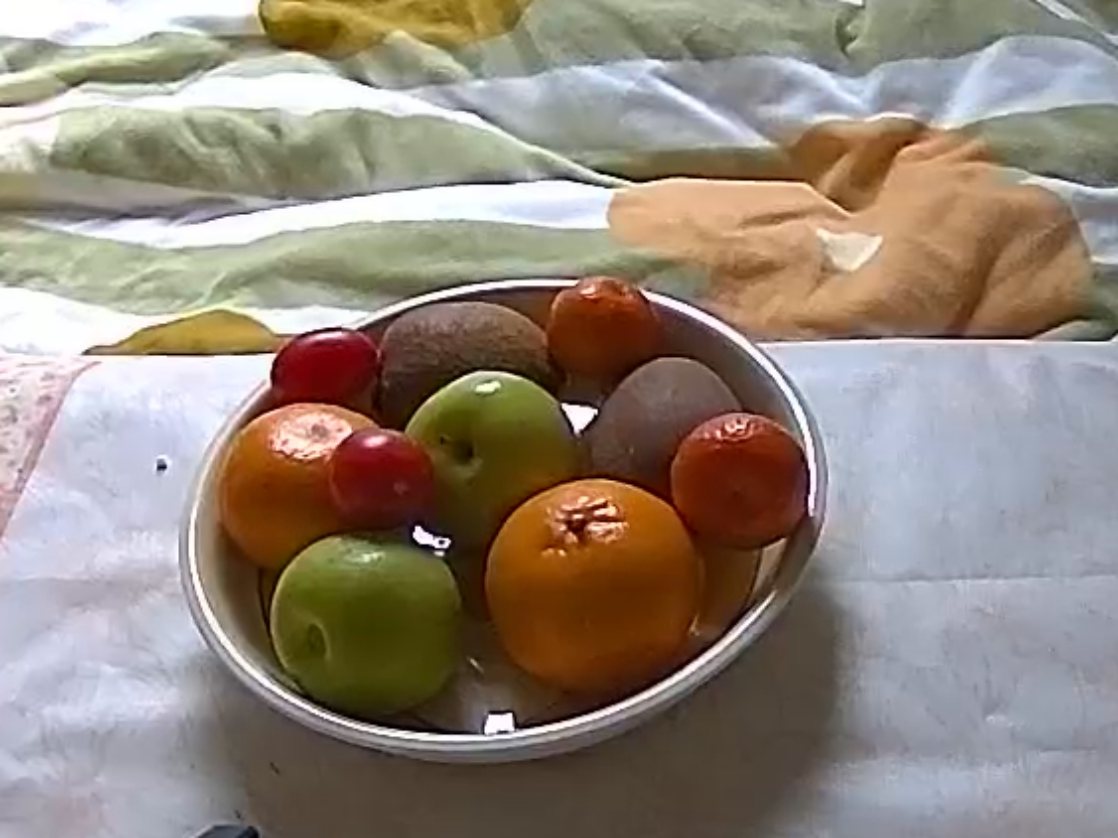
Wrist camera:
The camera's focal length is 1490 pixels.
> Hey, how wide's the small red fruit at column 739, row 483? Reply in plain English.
To fit around the small red fruit at column 739, row 483, the fingers should spread 4.0 cm.
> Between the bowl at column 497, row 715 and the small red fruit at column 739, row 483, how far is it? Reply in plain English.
The estimated distance from the bowl at column 497, row 715 to the small red fruit at column 739, row 483 is 9.8 cm.
